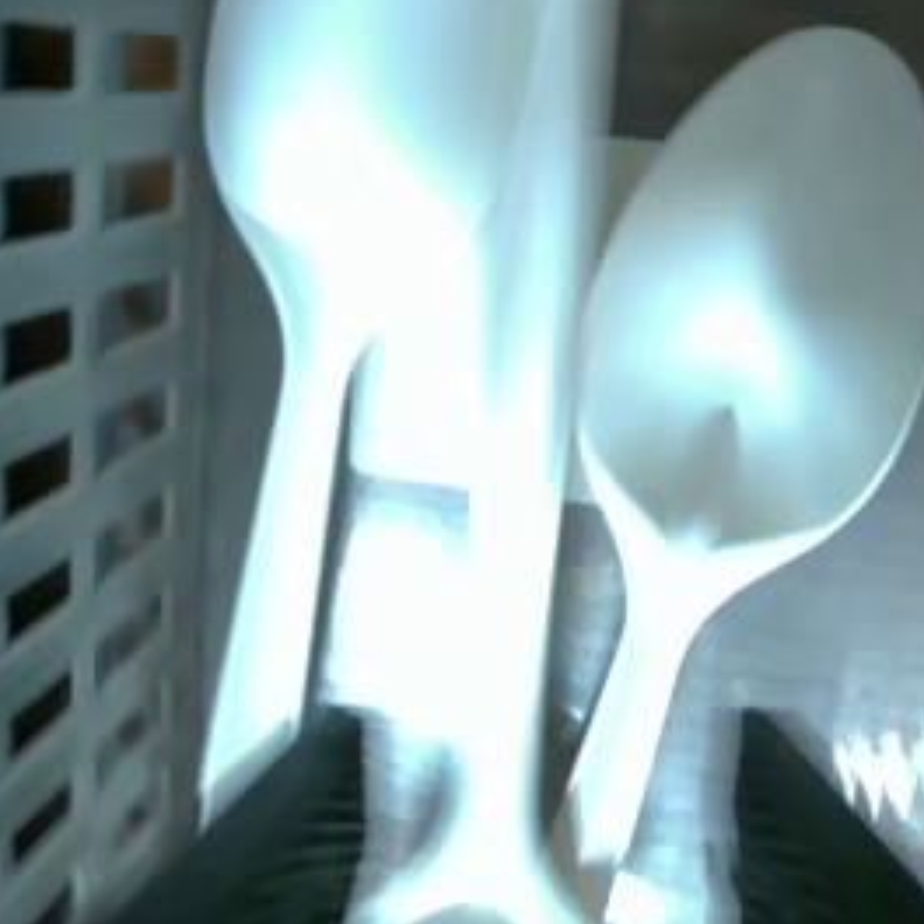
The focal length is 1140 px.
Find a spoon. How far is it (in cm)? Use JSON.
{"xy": [775, 267], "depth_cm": 12.8}
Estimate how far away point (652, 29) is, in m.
0.130
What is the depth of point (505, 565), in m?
0.143
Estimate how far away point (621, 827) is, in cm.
15.1
